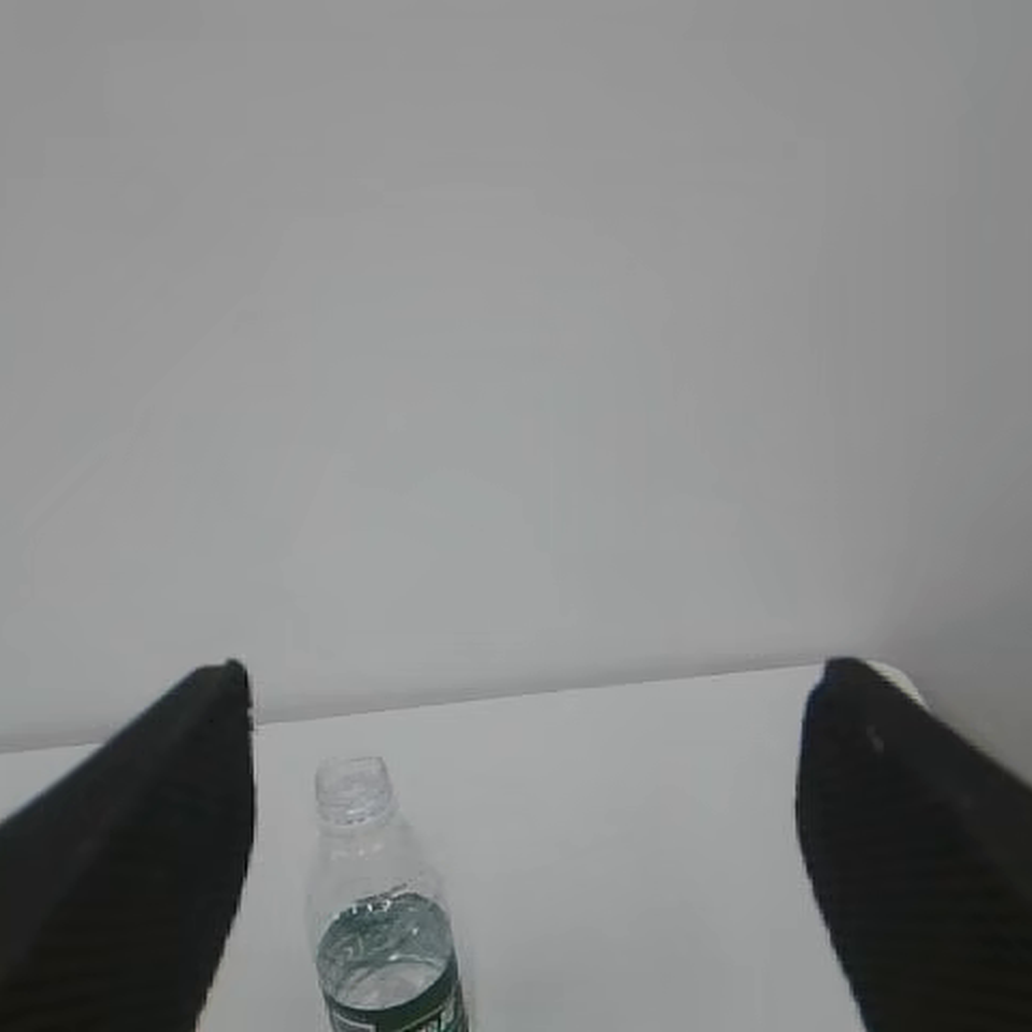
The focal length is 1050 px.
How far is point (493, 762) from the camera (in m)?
0.683
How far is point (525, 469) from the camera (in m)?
0.679
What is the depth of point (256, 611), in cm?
71.3
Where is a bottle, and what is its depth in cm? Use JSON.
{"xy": [377, 904], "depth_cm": 43.4}
